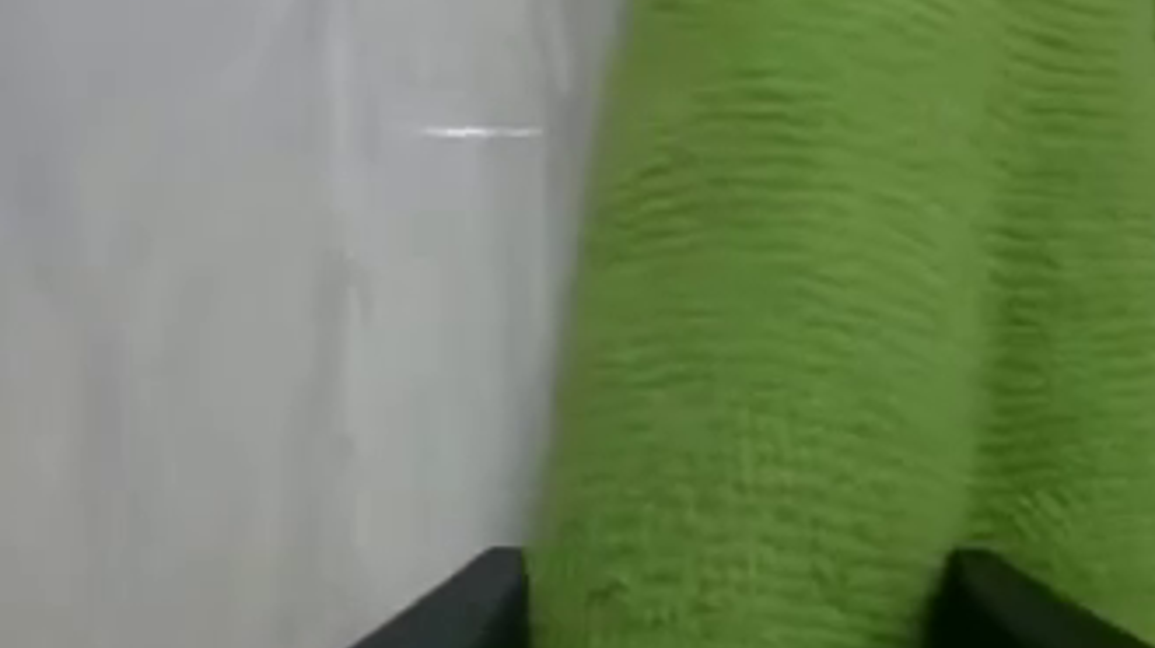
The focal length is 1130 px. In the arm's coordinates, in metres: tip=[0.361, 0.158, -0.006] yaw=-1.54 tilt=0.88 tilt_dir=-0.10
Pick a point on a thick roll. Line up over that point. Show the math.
Thick roll: at (862, 288)
Where the gripper would land: (745, 589)
Gap right in the picture ≈ 0.010 m
Gap up in the picture ≈ 0.028 m
Picture right, in the arm's axes = (cos(yaw), sin(yaw)) = (cos(-1.54), sin(-1.54)) = (0.031, -1.000)
Picture up, in the arm's axes = (-sin(yaw), cos(yaw)) = (1.000, 0.031)
Move = gap right × picture right + gap up × picture up = 0.010 × (0.031, -1.000) + 0.028 × (1.000, 0.031) = (0.028, -0.009) m
Goal = tip + move = (0.361, 0.158) + (0.028, -0.009) = (0.389, 0.149) m
Length of the move = √(0.028² + (-0.009)²) = 0.029 m
Lined up before the move (within 0.02 m)? 0.029 ≥ 0.02, so no
